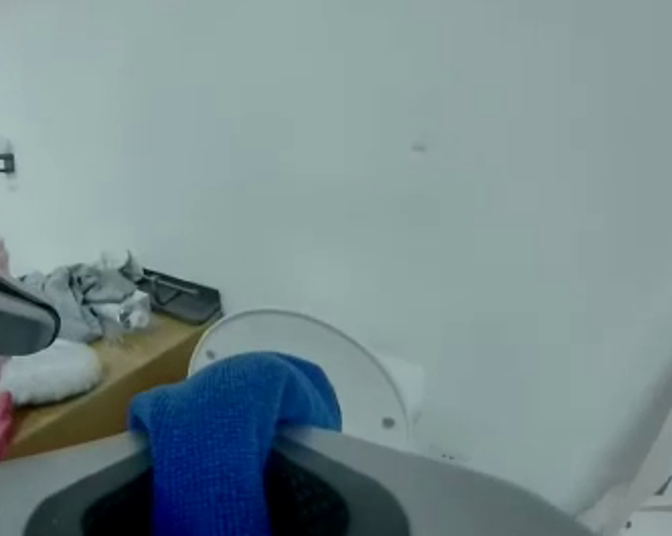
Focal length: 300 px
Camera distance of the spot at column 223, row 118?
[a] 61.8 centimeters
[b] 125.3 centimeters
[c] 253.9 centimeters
[a] 61.8 centimeters
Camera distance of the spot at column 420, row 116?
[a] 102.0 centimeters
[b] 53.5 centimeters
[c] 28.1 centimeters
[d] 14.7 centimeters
[b] 53.5 centimeters
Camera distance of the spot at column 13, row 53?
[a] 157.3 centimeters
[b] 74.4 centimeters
[b] 74.4 centimeters
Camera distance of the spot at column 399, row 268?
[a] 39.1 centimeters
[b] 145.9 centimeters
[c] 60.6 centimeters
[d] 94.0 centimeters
[c] 60.6 centimeters
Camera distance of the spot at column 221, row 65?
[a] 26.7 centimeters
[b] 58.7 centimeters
[b] 58.7 centimeters
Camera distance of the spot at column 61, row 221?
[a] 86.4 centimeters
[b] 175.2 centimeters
[a] 86.4 centimeters
